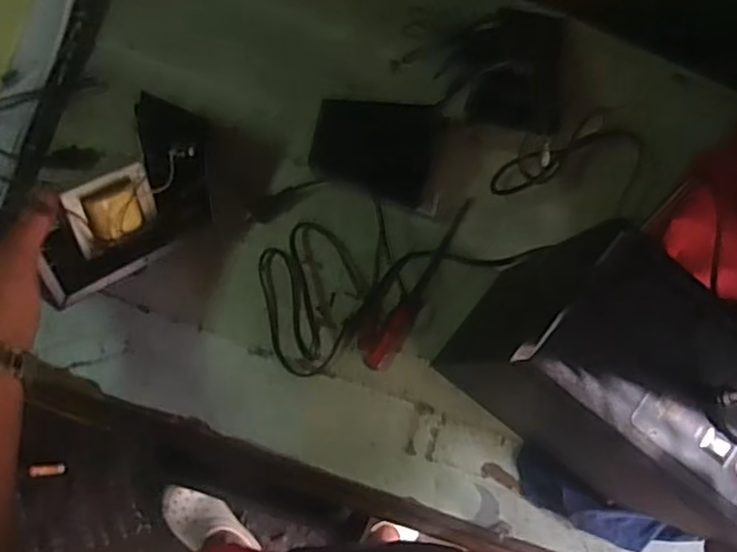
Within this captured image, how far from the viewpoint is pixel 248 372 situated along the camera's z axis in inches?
26.41

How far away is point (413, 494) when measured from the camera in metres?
0.663

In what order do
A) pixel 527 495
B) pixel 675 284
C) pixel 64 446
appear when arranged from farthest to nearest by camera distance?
1. pixel 64 446
2. pixel 527 495
3. pixel 675 284

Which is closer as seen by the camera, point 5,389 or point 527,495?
point 5,389

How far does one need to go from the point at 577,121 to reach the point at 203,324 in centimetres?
43.7

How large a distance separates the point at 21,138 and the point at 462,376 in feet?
1.614

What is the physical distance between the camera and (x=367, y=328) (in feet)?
2.200

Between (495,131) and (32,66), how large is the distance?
46.0 centimetres

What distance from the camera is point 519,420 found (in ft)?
2.161

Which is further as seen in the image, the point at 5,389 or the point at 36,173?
the point at 36,173

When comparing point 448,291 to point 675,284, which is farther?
point 448,291

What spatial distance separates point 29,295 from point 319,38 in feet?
1.332

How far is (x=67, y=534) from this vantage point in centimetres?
135.1

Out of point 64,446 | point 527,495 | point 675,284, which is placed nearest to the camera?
point 675,284

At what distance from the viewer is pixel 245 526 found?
1.333 m

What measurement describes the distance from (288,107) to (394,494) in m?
0.415

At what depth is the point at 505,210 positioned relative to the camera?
69.8cm

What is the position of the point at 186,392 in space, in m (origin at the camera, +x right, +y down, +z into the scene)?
(-0.181, 0.119, 0.668)

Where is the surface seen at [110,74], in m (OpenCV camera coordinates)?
(-0.256, -0.198, 0.701)

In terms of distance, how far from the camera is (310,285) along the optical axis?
0.680m

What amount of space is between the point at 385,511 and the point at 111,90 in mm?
510

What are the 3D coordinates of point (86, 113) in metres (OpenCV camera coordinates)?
(-0.278, -0.158, 0.692)

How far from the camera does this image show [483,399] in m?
0.669
